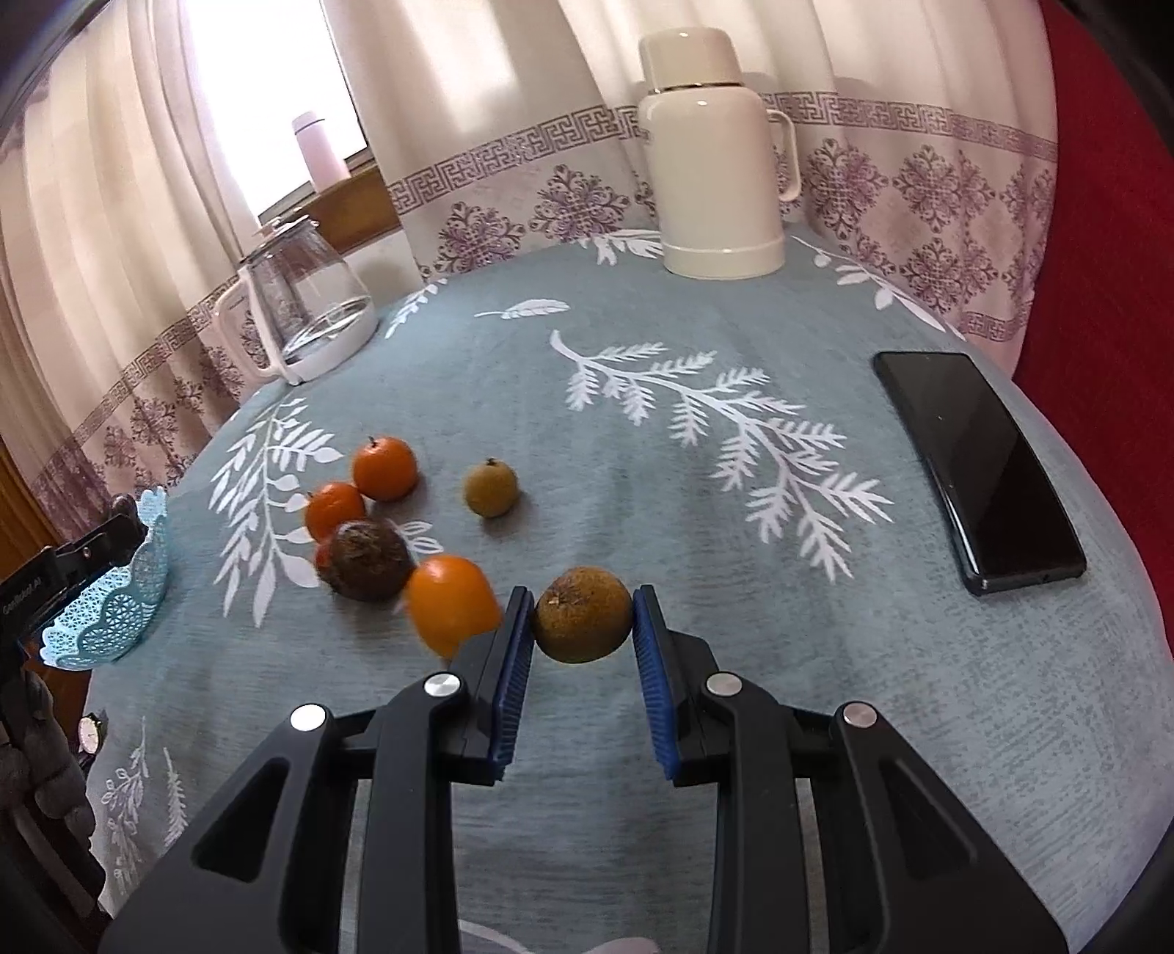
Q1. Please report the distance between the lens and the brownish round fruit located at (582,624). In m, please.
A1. about 0.10 meters

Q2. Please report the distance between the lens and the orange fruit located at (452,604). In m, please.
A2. about 0.16 meters

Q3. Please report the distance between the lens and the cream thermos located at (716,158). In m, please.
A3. about 0.30 meters

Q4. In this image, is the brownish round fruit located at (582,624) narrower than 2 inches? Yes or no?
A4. yes

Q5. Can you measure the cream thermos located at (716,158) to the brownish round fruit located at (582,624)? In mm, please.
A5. about 378 millimeters

